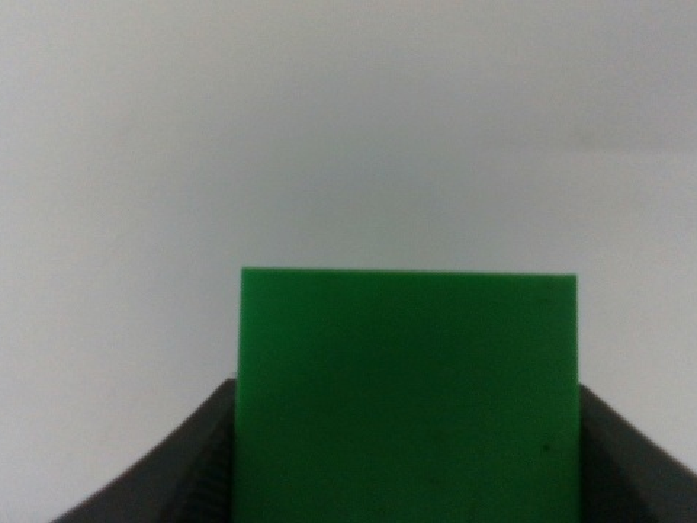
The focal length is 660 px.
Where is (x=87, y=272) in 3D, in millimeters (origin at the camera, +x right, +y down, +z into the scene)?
(-120, 5, 306)

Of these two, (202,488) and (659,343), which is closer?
(202,488)

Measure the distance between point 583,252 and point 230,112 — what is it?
0.176 metres

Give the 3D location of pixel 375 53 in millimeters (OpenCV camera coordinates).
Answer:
(13, -100, 315)

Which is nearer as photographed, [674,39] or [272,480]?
[272,480]

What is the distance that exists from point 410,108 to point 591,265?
0.358ft

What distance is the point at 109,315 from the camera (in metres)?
0.301

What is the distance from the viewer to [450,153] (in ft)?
0.991

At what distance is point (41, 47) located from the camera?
1.085ft

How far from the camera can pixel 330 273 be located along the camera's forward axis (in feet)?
0.351

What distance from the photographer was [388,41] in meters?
0.315

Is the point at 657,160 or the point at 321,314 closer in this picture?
the point at 321,314

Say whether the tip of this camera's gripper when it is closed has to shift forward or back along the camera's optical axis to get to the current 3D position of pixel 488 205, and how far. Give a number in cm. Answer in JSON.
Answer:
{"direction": "forward", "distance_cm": 17.8}

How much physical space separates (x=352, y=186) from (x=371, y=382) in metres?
0.208

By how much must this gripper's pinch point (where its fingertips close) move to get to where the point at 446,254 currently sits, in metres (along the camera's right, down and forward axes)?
(0.035, -0.034, 0.175)

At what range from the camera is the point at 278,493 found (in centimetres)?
10.1

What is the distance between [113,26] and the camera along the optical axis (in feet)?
1.081

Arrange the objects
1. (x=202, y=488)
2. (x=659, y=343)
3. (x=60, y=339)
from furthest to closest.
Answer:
(x=60, y=339), (x=659, y=343), (x=202, y=488)

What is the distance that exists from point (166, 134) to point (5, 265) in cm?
9.6

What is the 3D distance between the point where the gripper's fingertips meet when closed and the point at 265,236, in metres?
0.195

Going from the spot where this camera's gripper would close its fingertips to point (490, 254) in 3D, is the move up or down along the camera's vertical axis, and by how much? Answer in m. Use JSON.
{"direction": "up", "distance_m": 0.034}

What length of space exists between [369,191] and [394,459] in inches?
8.31

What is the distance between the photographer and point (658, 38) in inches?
11.98

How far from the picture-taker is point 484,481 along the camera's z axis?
0.329 ft

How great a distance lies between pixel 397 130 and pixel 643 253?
123 millimetres

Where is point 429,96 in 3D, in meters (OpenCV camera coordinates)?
(0.038, -0.077, 0.308)

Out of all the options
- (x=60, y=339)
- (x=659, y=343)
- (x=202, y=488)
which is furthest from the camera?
(x=60, y=339)
